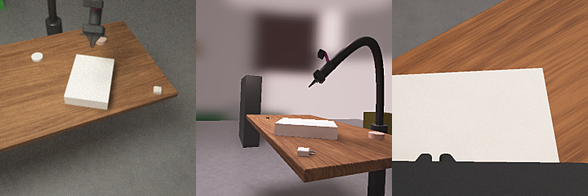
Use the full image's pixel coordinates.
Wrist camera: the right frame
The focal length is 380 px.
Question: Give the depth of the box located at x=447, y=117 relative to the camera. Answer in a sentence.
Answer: The depth of the box located at x=447, y=117 is 31.3 cm.

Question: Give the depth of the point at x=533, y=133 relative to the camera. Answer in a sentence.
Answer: The depth of the point at x=533, y=133 is 31.2 cm.

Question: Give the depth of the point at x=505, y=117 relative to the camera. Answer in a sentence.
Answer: The depth of the point at x=505, y=117 is 31.6 cm.

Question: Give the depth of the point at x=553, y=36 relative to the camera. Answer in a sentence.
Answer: The depth of the point at x=553, y=36 is 41.7 cm.

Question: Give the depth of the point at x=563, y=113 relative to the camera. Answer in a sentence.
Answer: The depth of the point at x=563, y=113 is 37.8 cm.

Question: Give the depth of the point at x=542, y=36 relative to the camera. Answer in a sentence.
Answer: The depth of the point at x=542, y=36 is 41.6 cm.

